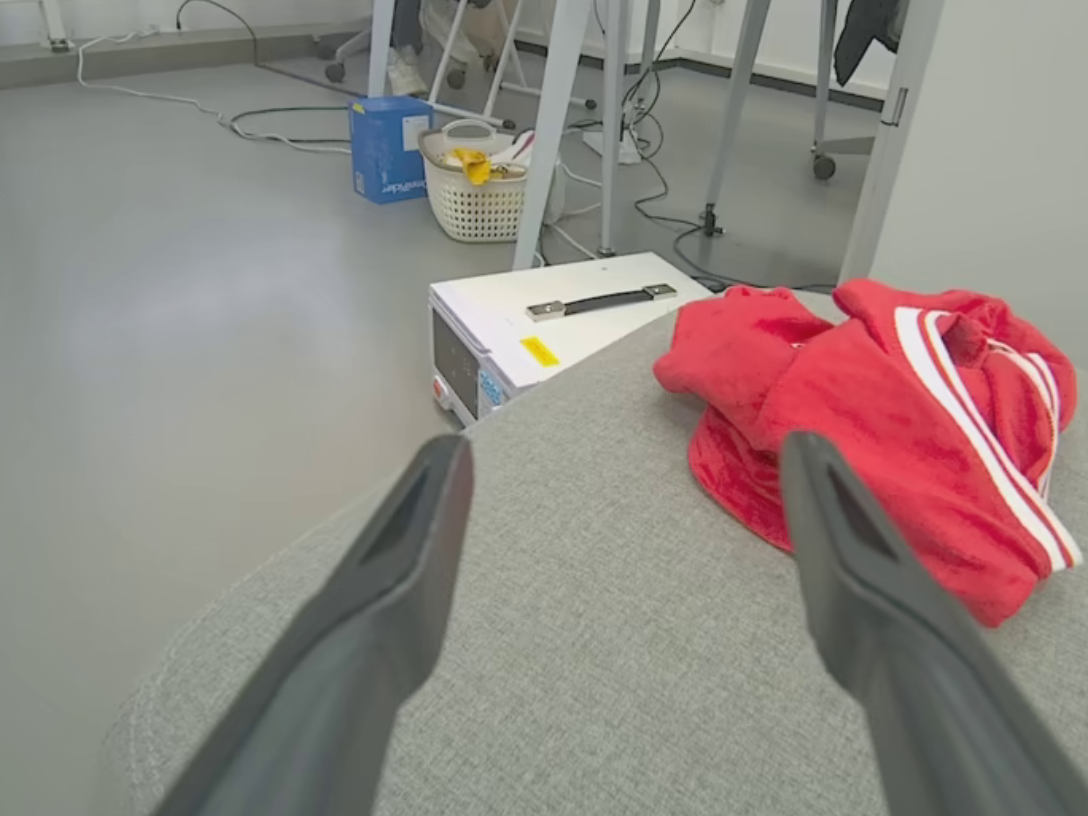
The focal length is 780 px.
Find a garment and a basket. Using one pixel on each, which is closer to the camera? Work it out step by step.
Garment: at (932, 385), depth ≈ 28.0 cm
Basket: at (479, 210), depth ≈ 129.9 cm
Comparison: 28.0 < 129.9
Answer: garment
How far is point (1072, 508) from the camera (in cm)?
31.3
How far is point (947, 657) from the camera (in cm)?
7.2
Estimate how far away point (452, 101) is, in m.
2.23
